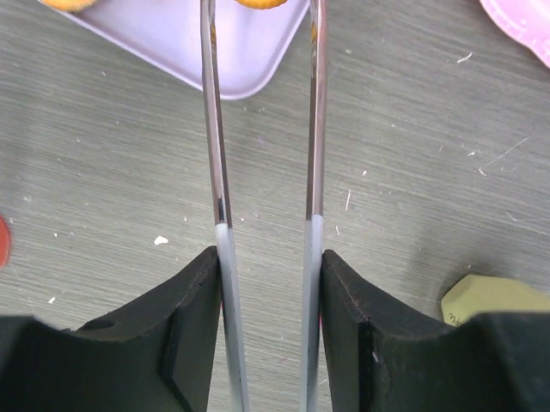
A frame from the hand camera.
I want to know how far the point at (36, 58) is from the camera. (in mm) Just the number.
265
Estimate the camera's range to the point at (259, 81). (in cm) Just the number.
26.6
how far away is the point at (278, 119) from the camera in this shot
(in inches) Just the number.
11.1
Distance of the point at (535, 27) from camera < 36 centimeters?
yes
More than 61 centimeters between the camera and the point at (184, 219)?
no
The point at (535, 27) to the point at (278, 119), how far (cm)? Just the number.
19.6
